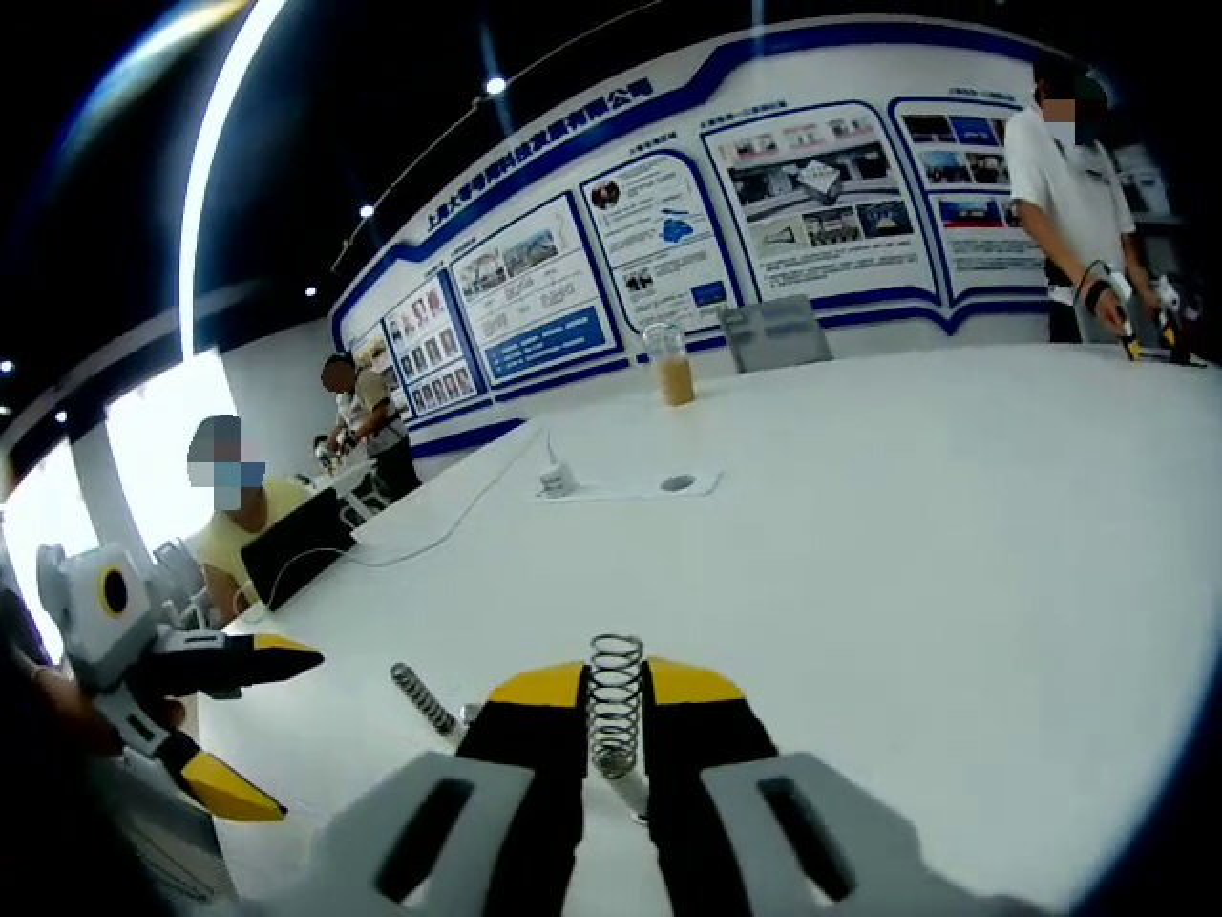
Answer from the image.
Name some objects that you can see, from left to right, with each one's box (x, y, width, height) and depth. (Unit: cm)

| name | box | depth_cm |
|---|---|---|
| black laptop | [241, 489, 114, 120] | 53.3 |
| gray chair | [340, 470, 51, 57] | 207.6 |
| white power adapter | [540, 462, 37, 35] | 52.3 |
| plastic cup | [642, 323, 53, 84] | 79.4 |
| gray chair | [718, 296, 114, 77] | 153.0 |

